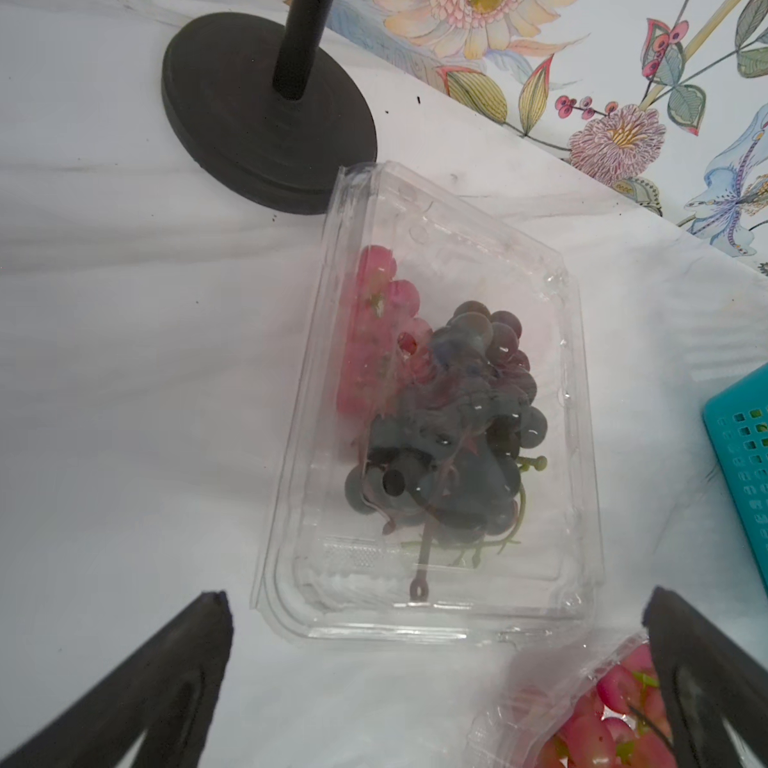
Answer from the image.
Input: Please report the distance between the fingertips and the mic stand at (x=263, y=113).
Output: 22.9 cm
